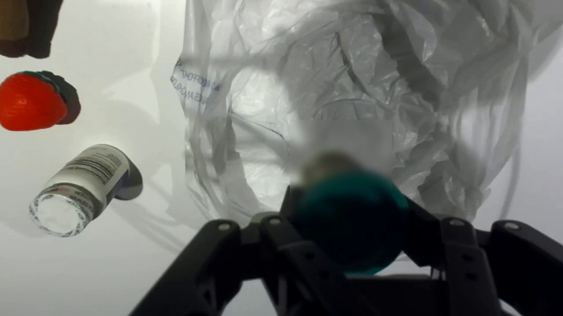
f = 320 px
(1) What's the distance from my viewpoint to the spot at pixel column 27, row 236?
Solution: Depth: 359 mm.
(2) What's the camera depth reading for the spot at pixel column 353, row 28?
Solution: Roughly 264 mm from the viewpoint.
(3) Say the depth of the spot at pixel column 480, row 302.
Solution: 76 mm or so.
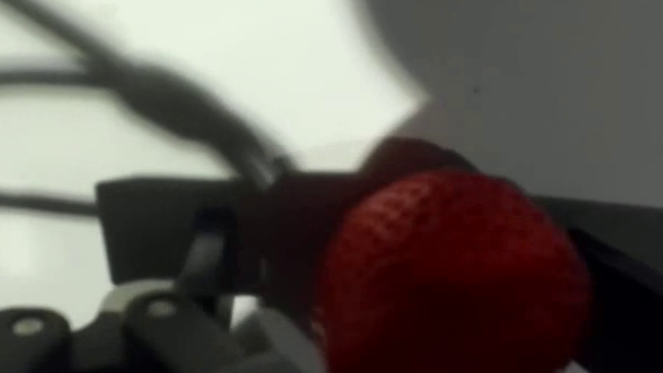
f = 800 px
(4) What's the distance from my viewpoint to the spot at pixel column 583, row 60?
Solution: Depth: 141 mm.
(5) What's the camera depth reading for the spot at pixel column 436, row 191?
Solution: Roughly 135 mm from the viewpoint.
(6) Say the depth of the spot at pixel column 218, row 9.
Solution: 135 mm or so.
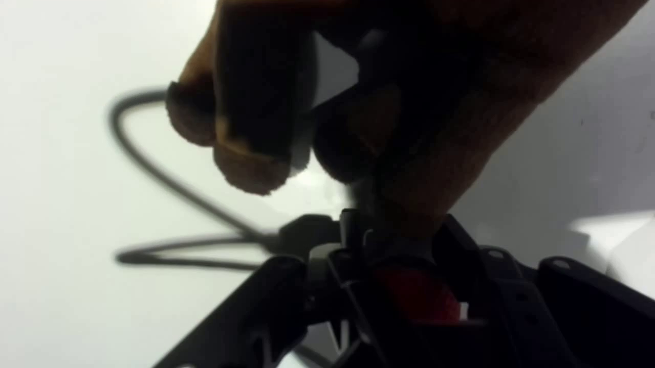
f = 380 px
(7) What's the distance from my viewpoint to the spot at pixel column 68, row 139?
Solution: Depth: 170 mm.
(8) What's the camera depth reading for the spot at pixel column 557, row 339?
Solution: Roughly 81 mm from the viewpoint.
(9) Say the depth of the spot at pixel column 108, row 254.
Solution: 193 mm or so.
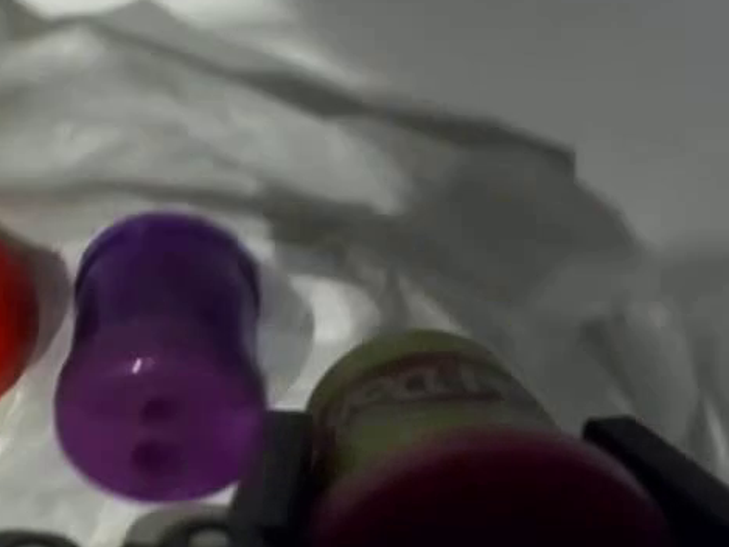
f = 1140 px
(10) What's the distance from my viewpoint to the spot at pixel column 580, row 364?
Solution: Depth: 248 mm.
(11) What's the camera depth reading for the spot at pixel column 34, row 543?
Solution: Roughly 118 mm from the viewpoint.
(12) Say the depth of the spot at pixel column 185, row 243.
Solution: 260 mm or so.
